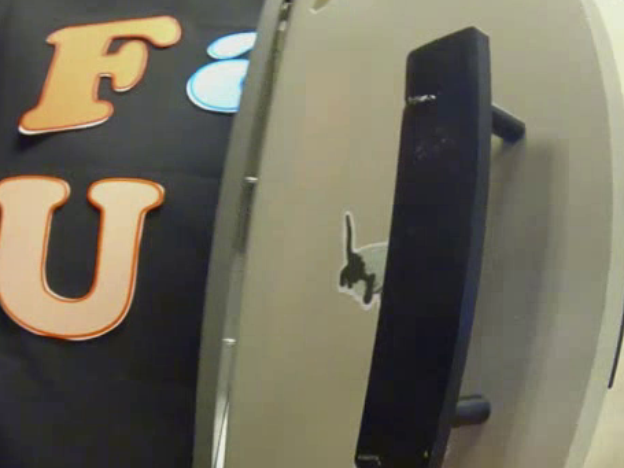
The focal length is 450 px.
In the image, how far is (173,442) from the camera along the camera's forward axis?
0.671 meters

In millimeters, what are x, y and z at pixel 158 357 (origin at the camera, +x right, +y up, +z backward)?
(-265, -230, -687)

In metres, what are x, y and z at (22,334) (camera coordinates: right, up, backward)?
(-0.519, -0.172, -0.643)

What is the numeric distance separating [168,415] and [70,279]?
32.3 cm

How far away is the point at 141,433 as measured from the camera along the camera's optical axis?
66.3 cm

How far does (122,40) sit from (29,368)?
749 millimetres

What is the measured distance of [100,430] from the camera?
64.8 cm

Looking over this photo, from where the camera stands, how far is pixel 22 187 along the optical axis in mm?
670

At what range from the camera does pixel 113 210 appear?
2.291 feet

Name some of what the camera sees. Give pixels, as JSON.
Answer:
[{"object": "black handle", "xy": [436, 257]}]

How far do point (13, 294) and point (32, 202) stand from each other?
0.619 feet

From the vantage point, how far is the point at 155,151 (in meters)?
0.739

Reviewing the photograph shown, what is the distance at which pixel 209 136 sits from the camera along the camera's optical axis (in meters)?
0.764

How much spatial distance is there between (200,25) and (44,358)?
804mm

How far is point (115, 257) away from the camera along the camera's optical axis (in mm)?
690
